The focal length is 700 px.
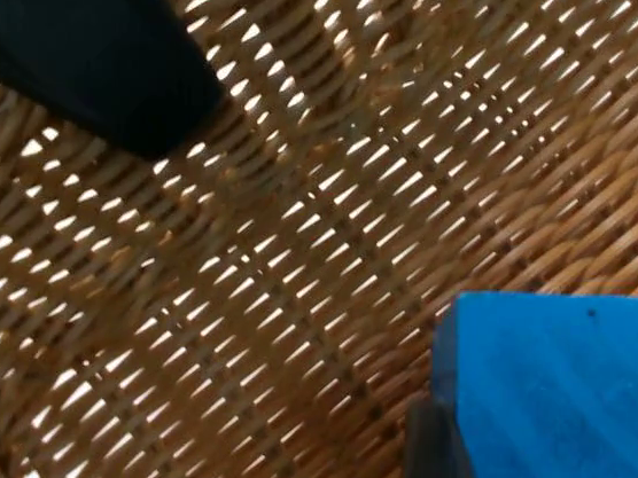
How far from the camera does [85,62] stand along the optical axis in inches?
5.27

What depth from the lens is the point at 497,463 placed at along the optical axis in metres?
0.111

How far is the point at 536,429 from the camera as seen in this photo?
0.372ft

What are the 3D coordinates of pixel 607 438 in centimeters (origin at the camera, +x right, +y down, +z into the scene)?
(4.6, 3.2, 11.2)

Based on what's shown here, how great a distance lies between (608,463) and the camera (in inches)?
4.33

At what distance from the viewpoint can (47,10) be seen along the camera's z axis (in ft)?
0.410

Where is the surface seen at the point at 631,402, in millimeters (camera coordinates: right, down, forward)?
(51, 27, 113)

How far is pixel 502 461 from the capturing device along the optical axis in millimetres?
111

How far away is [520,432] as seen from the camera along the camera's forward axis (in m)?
0.113

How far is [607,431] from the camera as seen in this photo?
0.112 meters

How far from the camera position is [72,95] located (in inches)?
5.41

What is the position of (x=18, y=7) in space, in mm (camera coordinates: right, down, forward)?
(-51, -39, 122)
